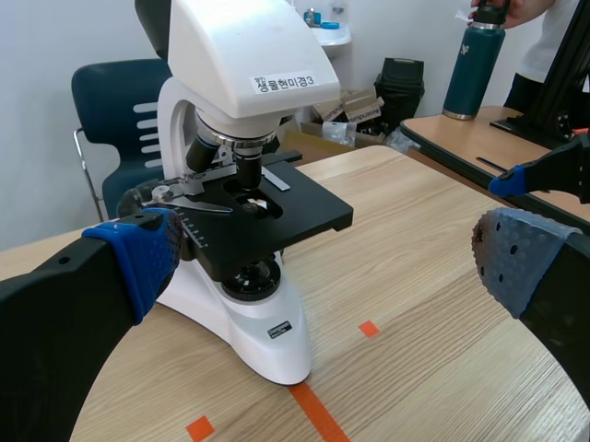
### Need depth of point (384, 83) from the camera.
around 216.3 cm

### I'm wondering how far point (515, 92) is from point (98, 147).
around 136.4 cm

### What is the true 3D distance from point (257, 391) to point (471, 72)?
around 98.3 cm

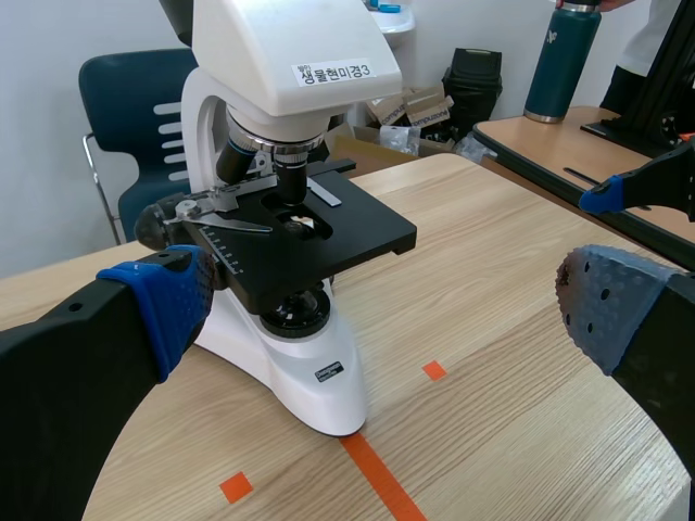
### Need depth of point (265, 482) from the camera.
around 34.4 cm

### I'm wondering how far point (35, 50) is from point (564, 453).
around 130.8 cm

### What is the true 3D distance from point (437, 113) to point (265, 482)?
around 205.1 cm

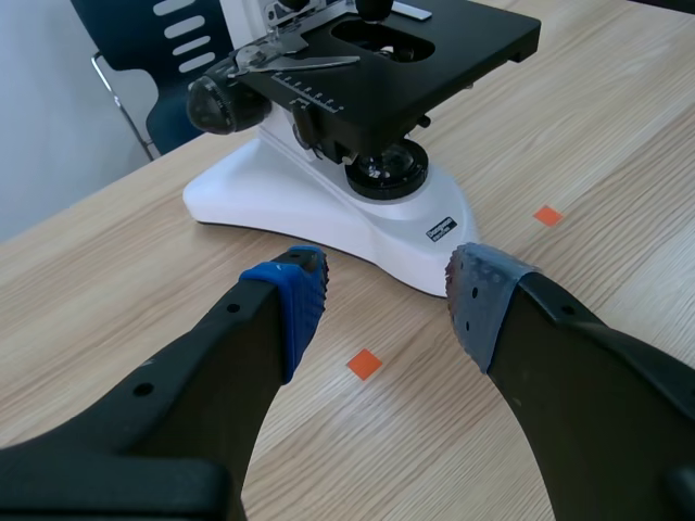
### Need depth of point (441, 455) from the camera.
around 27.6 cm

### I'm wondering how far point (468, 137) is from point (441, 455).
around 33.7 cm

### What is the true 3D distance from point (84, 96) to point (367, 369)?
around 112.5 cm

